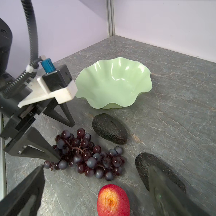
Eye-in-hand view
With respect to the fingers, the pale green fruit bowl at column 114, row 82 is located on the right.
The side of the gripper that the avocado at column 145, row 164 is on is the right.
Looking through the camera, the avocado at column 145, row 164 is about 0.210 metres away.
